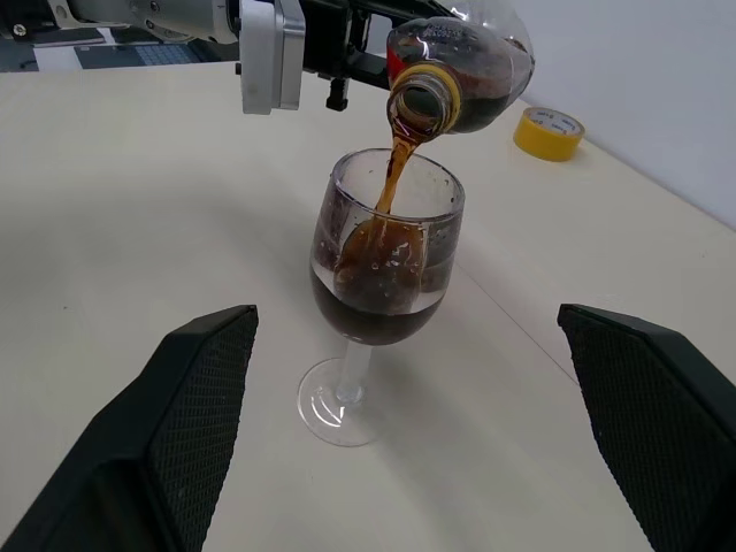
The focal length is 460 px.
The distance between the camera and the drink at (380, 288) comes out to 7.7 in.
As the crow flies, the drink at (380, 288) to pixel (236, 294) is 7.6 in.
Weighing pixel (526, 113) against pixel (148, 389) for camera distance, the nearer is pixel (148, 389).
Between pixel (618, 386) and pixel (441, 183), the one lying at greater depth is pixel (441, 183).
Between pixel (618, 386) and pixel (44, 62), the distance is 41.9 in.
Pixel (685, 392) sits 2.5 in from the camera.
